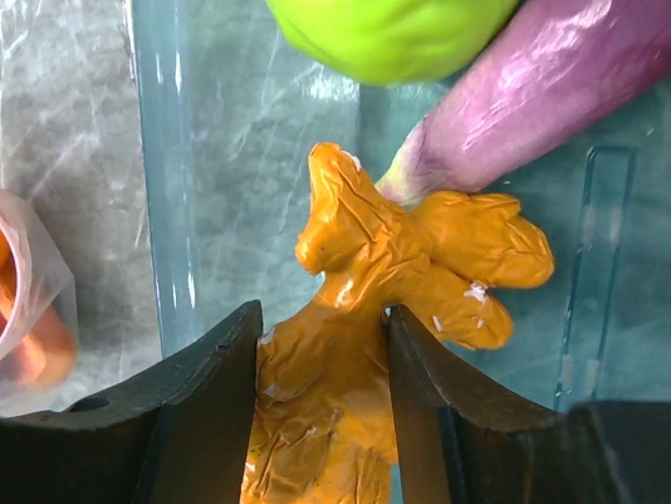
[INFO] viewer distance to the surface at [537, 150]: 13.8 cm.
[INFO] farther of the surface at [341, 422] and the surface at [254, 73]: The surface at [254, 73].
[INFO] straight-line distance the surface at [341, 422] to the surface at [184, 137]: 16.7 cm.
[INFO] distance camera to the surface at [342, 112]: 20.3 cm.
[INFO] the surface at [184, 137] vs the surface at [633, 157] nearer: The surface at [633, 157].
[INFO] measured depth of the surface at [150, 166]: 26.1 cm.
